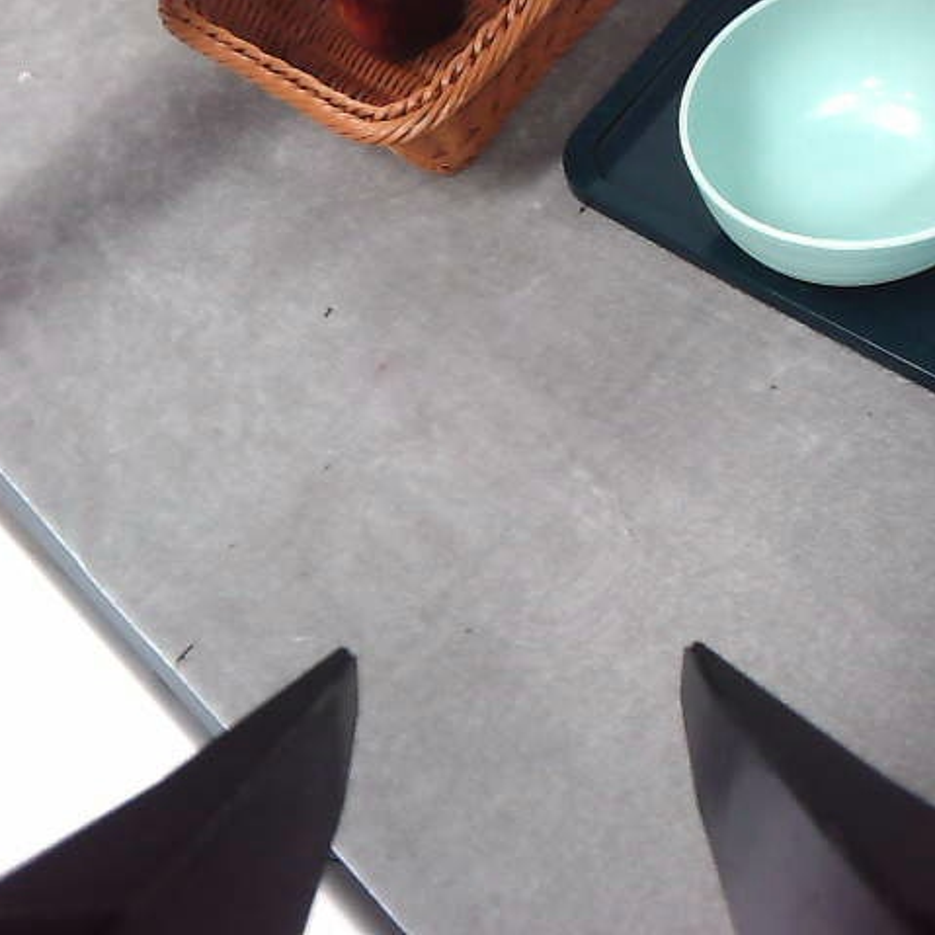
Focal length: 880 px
> Need to align with the brown wicker basket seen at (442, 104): what's my horizontal and vertical correction, in cm? Roughly is fine.
3 cm left / 8 cm up
> If the end effector travels 40 cm straight along where it's pointed, does it stop short of the brown wicker basket? Answer yes or no.
no
> Under 40 cm from my fingertips to the teal bowl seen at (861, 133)? Answer yes or no.
yes
